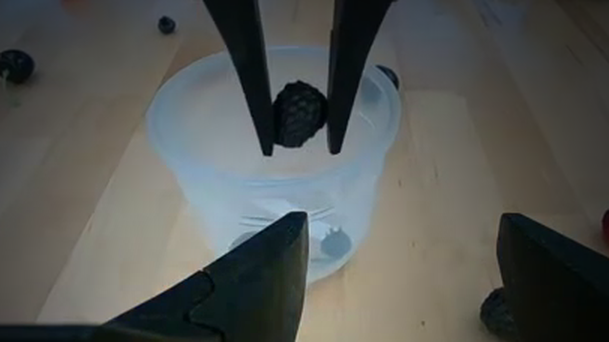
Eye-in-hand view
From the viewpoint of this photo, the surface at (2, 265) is twenty-six centimetres away.
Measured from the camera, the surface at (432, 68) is thirty-nine centimetres away.
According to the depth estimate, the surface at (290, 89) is nineteen centimetres from the camera.
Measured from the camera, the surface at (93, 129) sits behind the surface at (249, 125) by seven centimetres.
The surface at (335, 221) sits twenty-one centimetres from the camera.
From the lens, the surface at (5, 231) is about twenty-eight centimetres away.
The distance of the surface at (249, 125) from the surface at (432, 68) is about nineteen centimetres.
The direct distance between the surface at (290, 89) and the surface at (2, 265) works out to eighteen centimetres.
